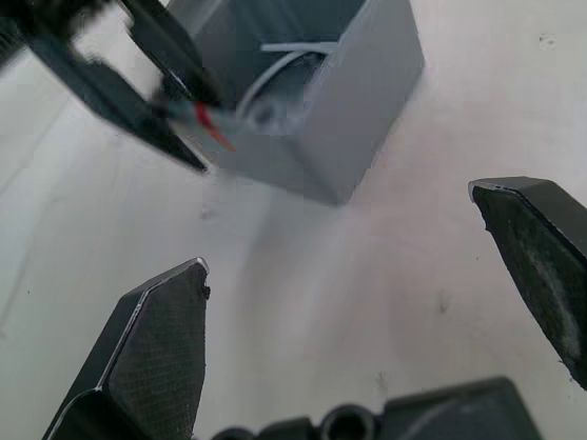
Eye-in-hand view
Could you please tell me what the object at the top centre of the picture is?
A grey open box
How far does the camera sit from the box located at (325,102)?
about 124 millimeters
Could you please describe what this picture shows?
A wrist camera looks past black gripper fingers at a pale, scuffed surface holding a grey open box, with another dark gripper-like tool blurred beside it.
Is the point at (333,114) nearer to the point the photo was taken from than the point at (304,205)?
yes
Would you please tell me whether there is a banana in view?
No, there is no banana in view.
